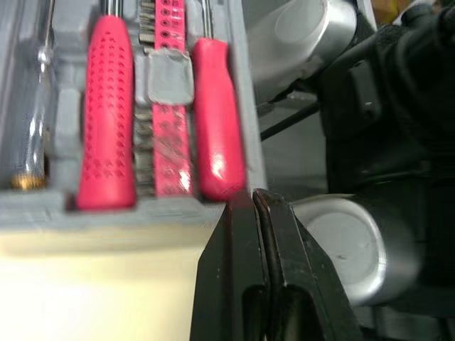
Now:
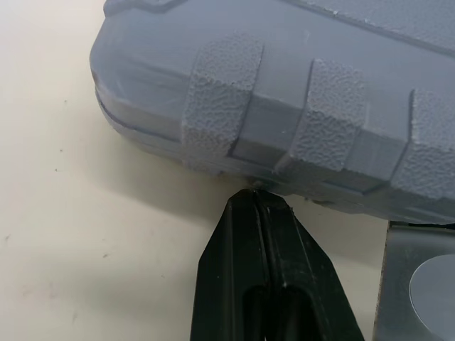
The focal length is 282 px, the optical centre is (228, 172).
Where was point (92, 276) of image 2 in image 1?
out of view
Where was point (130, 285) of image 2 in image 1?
out of view
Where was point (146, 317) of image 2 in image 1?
out of view
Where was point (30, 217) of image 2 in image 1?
out of view
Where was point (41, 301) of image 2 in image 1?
out of view
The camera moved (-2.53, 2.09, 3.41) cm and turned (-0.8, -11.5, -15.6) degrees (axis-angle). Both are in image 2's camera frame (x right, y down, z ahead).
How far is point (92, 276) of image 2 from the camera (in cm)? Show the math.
Same point in image 1: out of view, so can't triangulate
Depth ~ 8.6 cm
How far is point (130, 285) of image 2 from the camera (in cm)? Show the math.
Same point in image 1: out of view, so can't triangulate
Depth ~ 8.7 cm
